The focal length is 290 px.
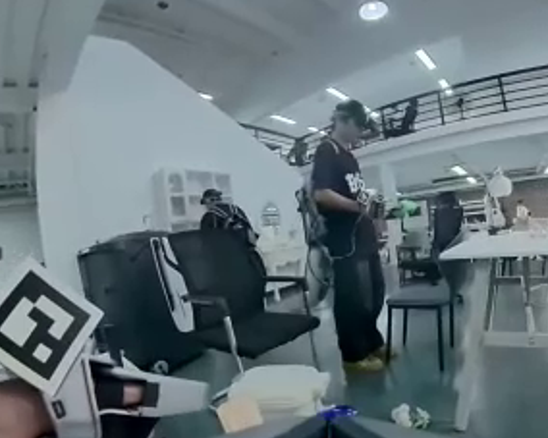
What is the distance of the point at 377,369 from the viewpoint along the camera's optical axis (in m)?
1.463

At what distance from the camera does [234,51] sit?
6.875m

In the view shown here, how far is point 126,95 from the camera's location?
3309 millimetres

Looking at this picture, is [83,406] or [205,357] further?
[205,357]

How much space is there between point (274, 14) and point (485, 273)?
666.5cm

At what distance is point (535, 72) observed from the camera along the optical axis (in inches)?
150.22

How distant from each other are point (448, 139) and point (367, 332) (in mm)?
4880

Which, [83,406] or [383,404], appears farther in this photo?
[383,404]

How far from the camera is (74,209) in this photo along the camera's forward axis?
268.2 centimetres

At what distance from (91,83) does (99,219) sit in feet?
4.856

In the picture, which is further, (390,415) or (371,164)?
(371,164)

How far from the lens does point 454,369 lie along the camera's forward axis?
1239mm

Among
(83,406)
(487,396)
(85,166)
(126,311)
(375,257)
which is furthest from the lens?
(85,166)

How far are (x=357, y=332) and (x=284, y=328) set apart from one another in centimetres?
52.8

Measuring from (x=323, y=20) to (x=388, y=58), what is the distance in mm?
1611

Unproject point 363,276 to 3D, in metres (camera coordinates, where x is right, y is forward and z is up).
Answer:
(0.497, 1.546, -0.317)

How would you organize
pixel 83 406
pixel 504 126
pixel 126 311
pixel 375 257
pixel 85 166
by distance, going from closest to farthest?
1. pixel 83 406
2. pixel 375 257
3. pixel 126 311
4. pixel 85 166
5. pixel 504 126

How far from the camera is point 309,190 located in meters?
1.603

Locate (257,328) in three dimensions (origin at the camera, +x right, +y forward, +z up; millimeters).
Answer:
(-92, 1352, -526)

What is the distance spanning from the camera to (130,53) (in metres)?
3.416

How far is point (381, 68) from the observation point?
21.118 feet

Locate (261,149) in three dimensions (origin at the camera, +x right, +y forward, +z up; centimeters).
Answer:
(-21.5, 481.8, 112.3)

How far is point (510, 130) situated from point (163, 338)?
5865 mm
